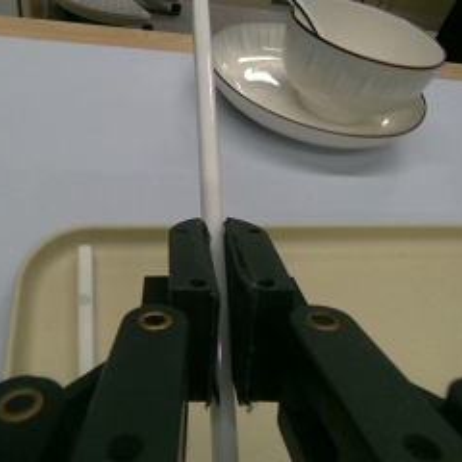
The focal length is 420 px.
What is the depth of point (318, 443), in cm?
6.2
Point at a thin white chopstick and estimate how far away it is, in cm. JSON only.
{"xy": [224, 410], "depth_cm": 8.6}
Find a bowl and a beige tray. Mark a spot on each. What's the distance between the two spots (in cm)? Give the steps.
Bowl: at (362, 68), depth ~ 26.8 cm
Beige tray: at (459, 293), depth ~ 23.3 cm
Offset across the image ~ 14.5 cm
Depth offset = 26.8 - 23.3 = 3.5 cm
Distance = sqrt(offset across the image**2 + depth offset**2) = sqrt(14.5**2 + 3.5**2) = 14.9 cm
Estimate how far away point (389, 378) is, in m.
0.055
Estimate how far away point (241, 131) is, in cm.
31.5
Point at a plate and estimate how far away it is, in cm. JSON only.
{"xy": [255, 85], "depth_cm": 35.3}
